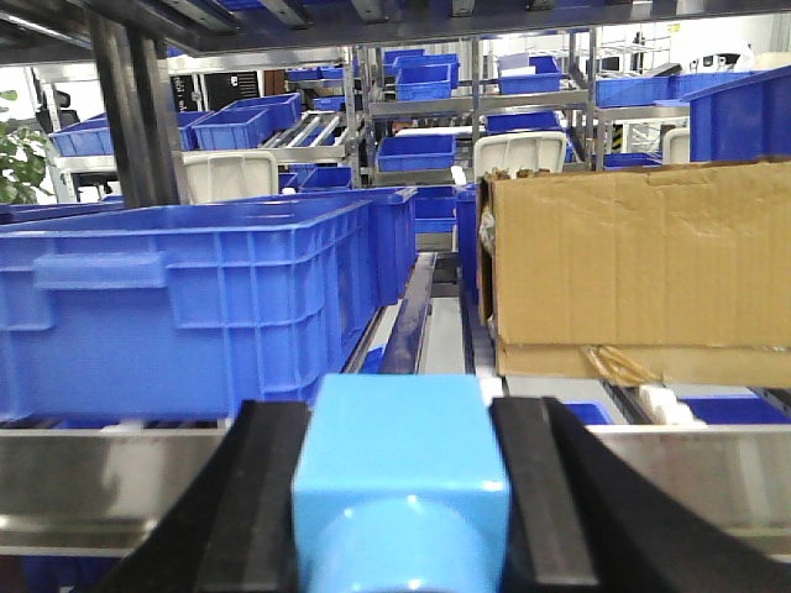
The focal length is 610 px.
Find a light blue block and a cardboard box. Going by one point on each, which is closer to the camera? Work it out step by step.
Light blue block: at (403, 494), depth ≈ 8.5 cm
Cardboard box: at (637, 266), depth ≈ 52.8 cm
Comparison: 8.5 < 52.8
Answer: light blue block
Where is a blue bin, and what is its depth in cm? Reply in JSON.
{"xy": [184, 298], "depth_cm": 48.0}
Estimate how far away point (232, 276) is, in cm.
47.2
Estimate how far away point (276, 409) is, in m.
0.105
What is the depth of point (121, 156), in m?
1.006
